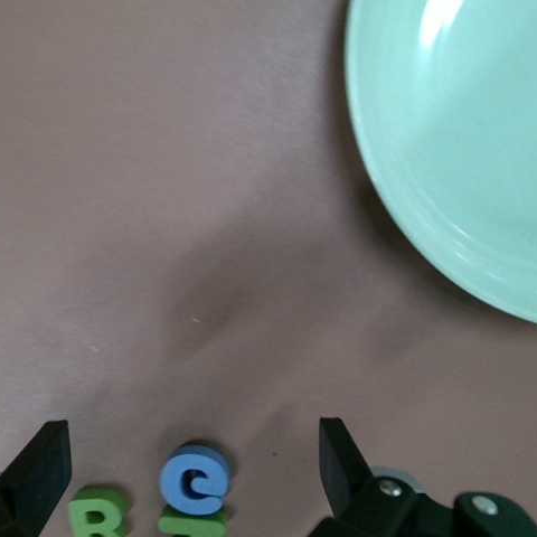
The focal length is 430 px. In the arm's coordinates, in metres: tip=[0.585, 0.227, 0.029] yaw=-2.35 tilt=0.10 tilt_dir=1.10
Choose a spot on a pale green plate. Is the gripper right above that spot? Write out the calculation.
Pale green plate: pixel (462, 88)
Where the gripper would land: (206, 388)
Offset right in the image ≈ 0.104 m
Offset up in the image ≈ 0.127 m
Image right, in the arm's axes = (cos(yaw), sin(yaw)) = (cos(-2.35), sin(-2.35)) = (-0.703, -0.711)
Image up, in the arm's axes = (-sin(yaw), cos(yaw)) = (0.711, -0.703)
Move = offset right × image right + offset up × image up = 0.104 × (-0.703, -0.711) + 0.127 × (0.711, -0.703) = (0.017, -0.163) m
Goal = tip + move = (0.585, 0.227) + (0.017, -0.163) = (0.602, 0.064) m
Length of the move = √(0.017² + (-0.163)²) = 0.164 m
Lined up (within 0.02 m)? 0.164 ≥ 0.02, so no
